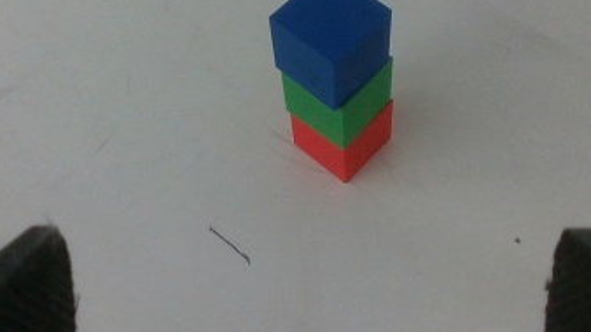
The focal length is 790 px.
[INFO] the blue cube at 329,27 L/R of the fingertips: Right.
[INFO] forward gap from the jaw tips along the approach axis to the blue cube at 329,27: 32.1 centimetres.
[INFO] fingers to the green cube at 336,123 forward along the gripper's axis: 34.3 centimetres.
